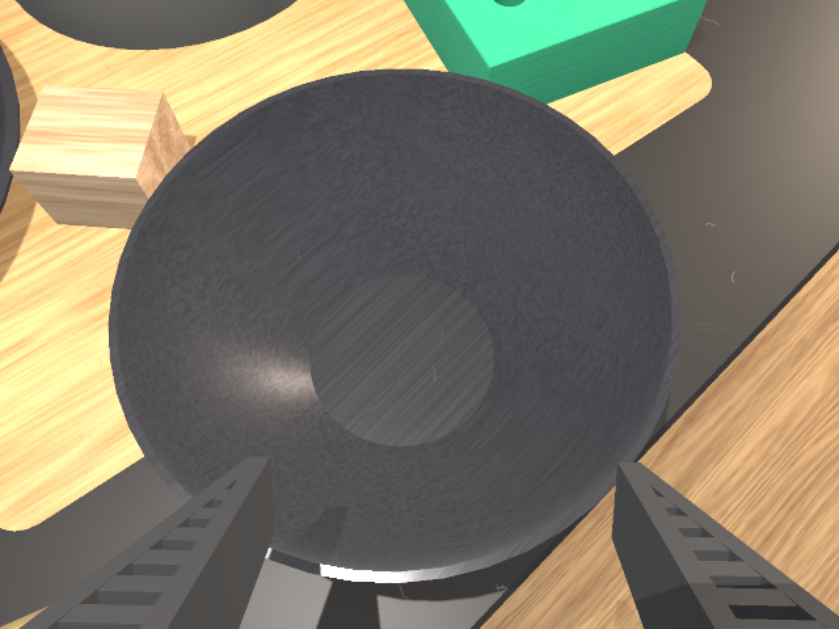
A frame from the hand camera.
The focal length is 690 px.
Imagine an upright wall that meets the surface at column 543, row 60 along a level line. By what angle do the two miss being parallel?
0 degrees
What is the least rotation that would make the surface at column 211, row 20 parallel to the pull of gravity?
8 degrees
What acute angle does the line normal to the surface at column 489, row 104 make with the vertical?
75 degrees
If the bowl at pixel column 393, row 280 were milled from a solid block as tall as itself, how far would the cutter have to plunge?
5.4 cm
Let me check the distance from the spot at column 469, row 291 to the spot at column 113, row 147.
13.2 cm
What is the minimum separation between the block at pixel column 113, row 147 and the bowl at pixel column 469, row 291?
3.5 cm
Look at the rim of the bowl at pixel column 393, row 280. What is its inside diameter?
14.7 cm
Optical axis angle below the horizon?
65 degrees
